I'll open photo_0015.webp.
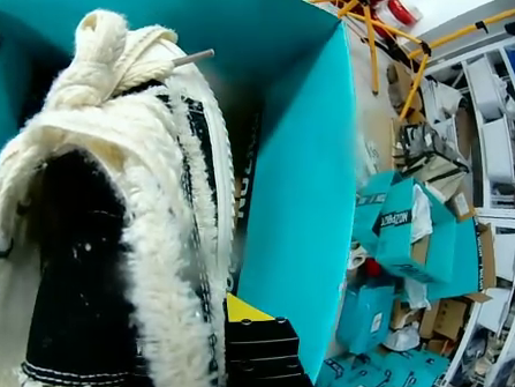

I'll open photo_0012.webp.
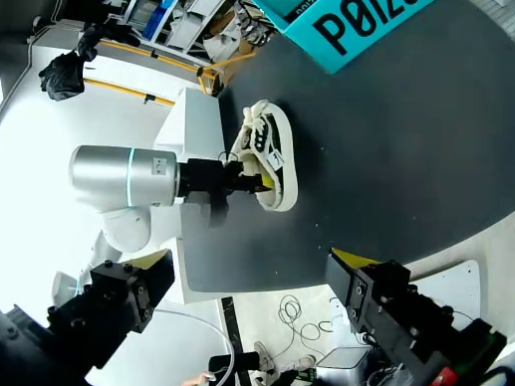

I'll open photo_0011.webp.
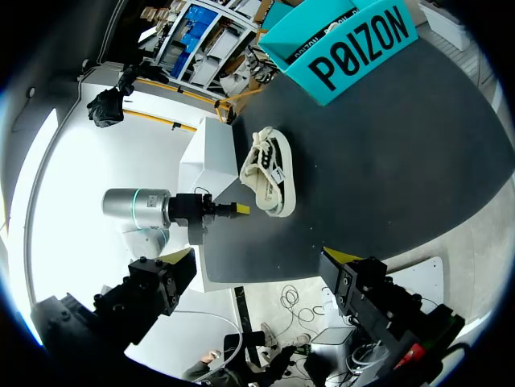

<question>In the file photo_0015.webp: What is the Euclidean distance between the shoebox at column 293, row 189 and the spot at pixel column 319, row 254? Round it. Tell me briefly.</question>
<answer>I'd say 6 cm.</answer>
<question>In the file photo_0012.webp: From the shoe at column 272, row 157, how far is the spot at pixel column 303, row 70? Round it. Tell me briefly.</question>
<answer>About 24 cm, straight-line.</answer>
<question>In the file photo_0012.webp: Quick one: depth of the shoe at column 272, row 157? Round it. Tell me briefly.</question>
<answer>Depth: 40 cm.</answer>
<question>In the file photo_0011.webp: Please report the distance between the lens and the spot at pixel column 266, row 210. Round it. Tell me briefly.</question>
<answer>42 cm, roughly.</answer>
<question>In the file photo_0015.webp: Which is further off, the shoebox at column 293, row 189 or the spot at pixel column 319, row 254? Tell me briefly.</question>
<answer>Farther: the shoebox at column 293, row 189</answer>
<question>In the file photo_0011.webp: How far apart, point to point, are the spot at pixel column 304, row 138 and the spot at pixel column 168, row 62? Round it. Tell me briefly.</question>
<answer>About 280 cm.</answer>
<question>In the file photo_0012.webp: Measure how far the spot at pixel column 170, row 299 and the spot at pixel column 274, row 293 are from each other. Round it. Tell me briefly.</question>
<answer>Roughly 75 cm.</answer>
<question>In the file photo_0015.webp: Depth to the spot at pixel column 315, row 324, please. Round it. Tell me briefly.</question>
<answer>Close to 14 cm.</answer>
